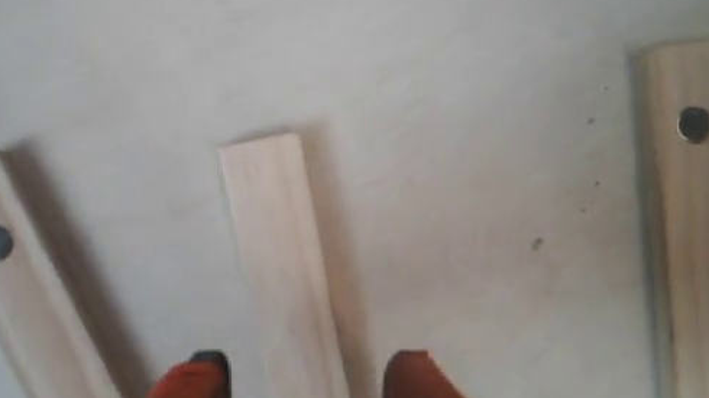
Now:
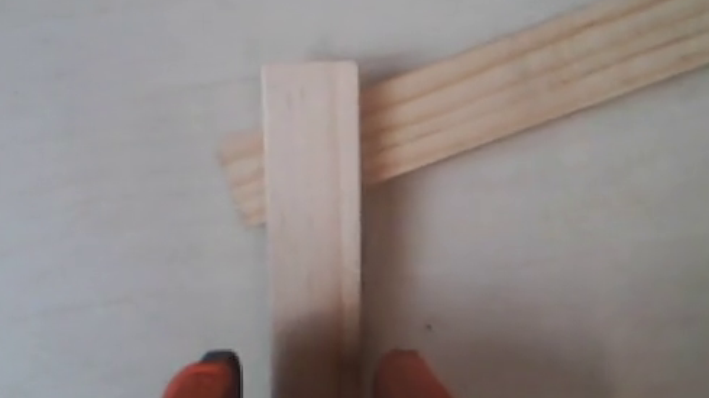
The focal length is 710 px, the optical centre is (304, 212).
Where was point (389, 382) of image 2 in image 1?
on the gripper
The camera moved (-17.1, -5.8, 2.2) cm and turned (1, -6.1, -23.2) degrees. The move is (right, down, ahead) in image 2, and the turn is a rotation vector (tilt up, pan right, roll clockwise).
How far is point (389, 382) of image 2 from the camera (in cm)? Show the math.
Match in image 1: it moves with the camera, so can't triangulate
Depth: about 10.4 cm
